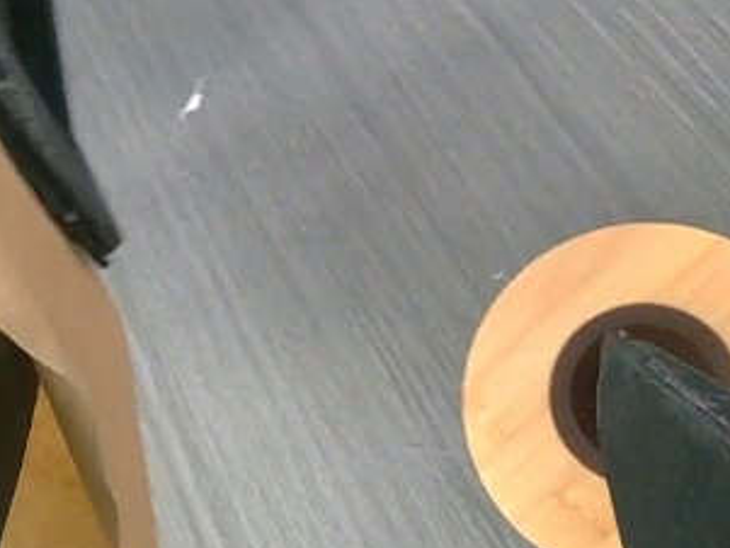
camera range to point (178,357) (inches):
17.2
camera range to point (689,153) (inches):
15.5
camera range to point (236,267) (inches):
17.3
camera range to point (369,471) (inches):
15.5
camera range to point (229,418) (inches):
16.5
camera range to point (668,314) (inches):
13.9
